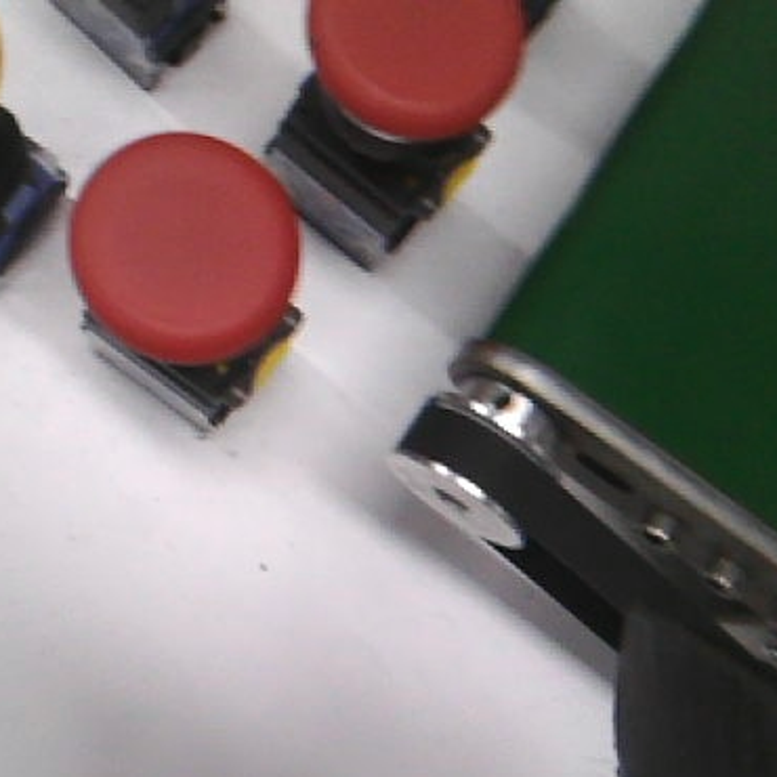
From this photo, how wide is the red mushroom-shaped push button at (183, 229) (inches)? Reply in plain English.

The red mushroom-shaped push button at (183, 229): about 1.5 in.

